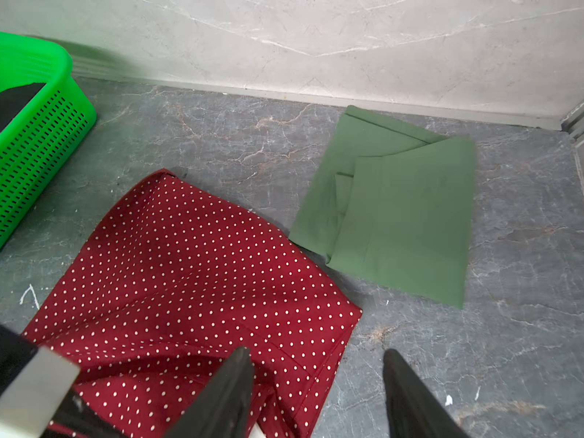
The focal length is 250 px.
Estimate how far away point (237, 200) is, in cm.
37.8
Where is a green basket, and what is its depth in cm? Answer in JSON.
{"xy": [28, 142], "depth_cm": 34.8}
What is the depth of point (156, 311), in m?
0.30
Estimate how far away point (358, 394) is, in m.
0.28
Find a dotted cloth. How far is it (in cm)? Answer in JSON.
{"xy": [186, 281], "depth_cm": 32.6}
